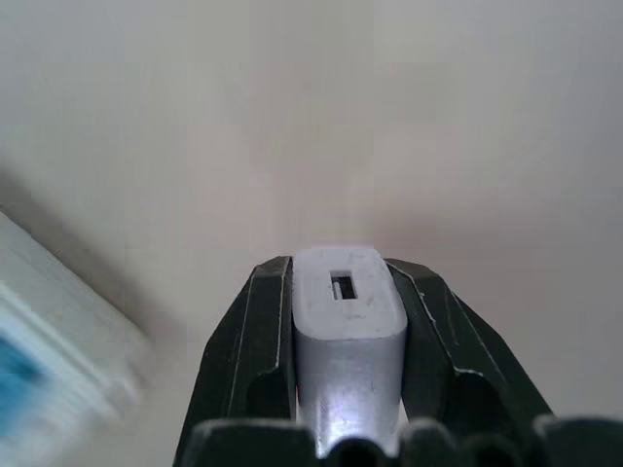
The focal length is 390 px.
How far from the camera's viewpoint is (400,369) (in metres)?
0.075

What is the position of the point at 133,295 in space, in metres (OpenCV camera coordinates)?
(-0.074, 0.027, 0.163)

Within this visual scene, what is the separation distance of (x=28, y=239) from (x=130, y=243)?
0.045 m

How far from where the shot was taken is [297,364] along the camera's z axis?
0.074 m

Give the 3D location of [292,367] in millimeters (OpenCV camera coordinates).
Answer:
(-3, 24, 69)

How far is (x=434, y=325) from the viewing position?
67 mm

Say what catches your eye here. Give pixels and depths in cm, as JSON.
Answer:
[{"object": "white charger", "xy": [343, 331], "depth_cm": 7.1}]

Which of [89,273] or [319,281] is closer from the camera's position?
[319,281]

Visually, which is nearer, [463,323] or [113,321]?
[463,323]

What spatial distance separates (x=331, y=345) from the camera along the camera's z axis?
0.070m

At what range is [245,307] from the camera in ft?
0.236

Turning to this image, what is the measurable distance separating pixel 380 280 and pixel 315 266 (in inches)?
0.60

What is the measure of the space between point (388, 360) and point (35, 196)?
0.529ft

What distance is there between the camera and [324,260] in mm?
91

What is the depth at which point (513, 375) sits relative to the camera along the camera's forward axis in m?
0.061

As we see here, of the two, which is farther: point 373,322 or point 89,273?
point 89,273

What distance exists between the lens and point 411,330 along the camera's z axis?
73 millimetres

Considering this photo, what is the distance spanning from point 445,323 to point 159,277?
128 millimetres
